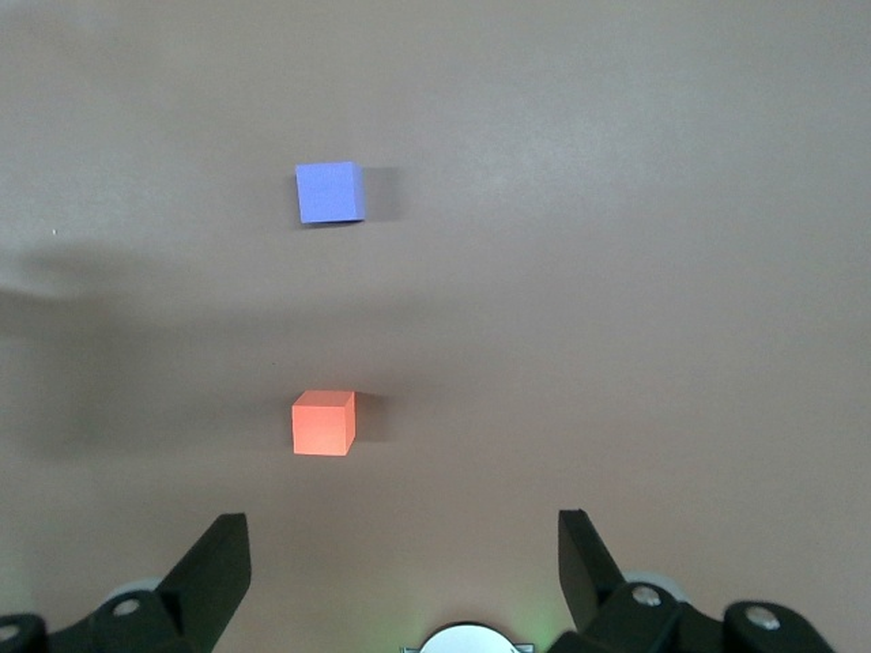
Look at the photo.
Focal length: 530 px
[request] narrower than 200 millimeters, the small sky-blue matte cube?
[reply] yes
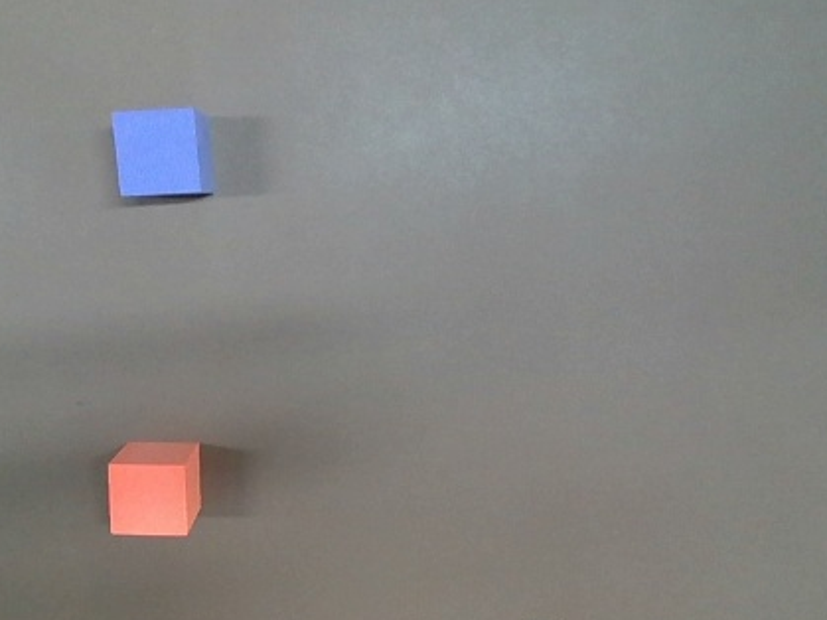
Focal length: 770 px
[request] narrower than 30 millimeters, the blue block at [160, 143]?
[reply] no
